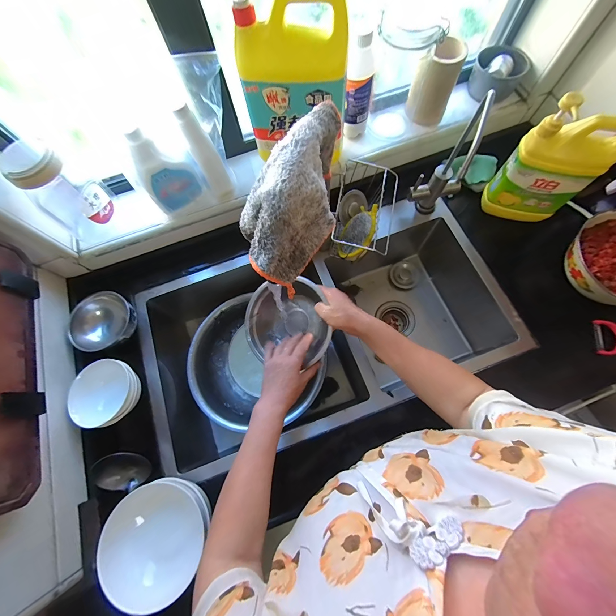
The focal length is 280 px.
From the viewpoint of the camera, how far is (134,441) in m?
0.53

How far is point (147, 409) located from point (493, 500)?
0.58 metres

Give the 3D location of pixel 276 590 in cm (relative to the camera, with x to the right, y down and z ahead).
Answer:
(-2.9, 26.2, 25.5)

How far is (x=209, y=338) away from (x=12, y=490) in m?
0.43

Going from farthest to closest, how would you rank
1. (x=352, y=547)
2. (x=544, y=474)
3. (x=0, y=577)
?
(x=0, y=577)
(x=352, y=547)
(x=544, y=474)

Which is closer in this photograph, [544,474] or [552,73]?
[544,474]

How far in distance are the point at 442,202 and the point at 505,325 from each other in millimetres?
316

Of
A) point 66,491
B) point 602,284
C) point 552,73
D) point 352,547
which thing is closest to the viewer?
point 352,547

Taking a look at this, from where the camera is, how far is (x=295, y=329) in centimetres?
58.0

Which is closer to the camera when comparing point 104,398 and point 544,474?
point 544,474

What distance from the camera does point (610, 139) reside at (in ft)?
1.51

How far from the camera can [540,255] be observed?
71.7 centimetres

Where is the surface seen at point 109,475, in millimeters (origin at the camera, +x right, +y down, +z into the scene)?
(-350, 296, 487)

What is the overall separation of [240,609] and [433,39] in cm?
79.8

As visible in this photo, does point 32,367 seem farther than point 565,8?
No

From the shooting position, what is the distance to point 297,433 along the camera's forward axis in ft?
1.88

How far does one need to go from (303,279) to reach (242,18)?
0.39m

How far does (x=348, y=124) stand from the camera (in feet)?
1.97

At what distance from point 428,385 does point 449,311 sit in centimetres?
40.2

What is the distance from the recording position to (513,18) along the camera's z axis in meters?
0.59

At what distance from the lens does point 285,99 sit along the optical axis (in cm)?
46.2

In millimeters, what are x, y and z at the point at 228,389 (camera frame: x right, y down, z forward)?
(-211, 217, 729)

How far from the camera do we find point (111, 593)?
0.38m
